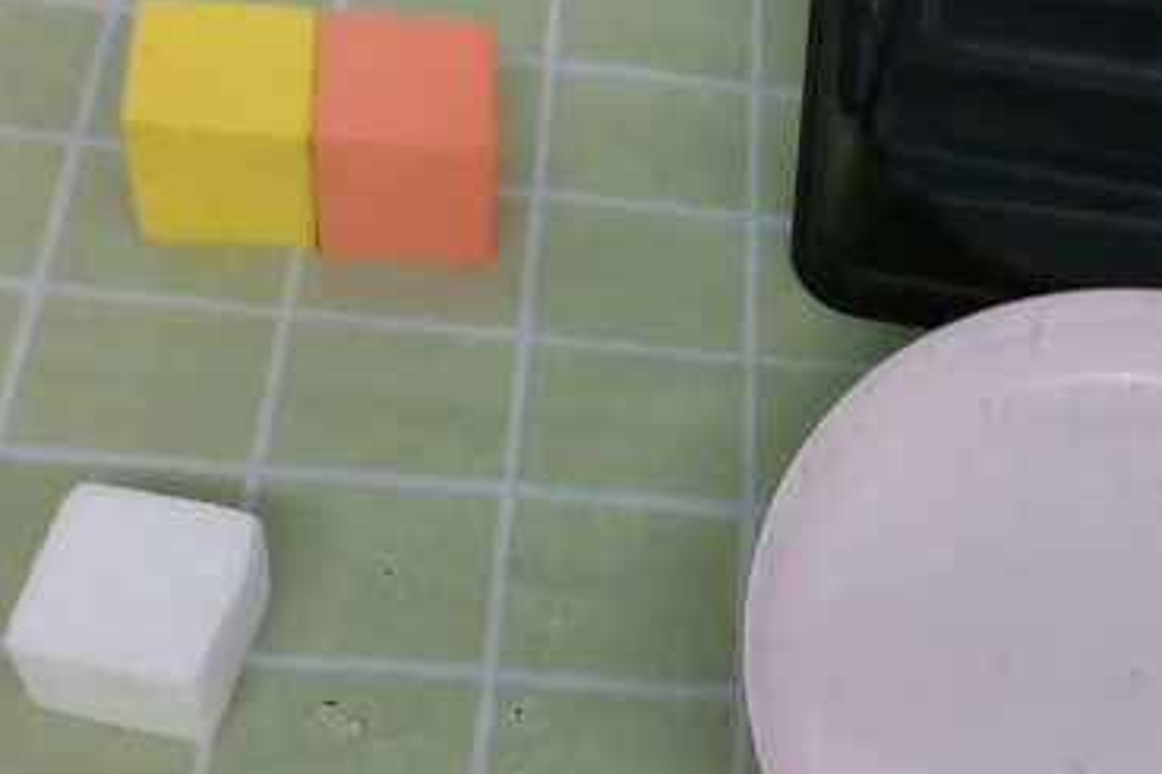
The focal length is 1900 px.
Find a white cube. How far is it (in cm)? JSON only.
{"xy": [137, 611], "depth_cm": 33.4}
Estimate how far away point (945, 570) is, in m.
0.399
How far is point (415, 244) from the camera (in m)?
0.416
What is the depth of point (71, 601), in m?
0.333
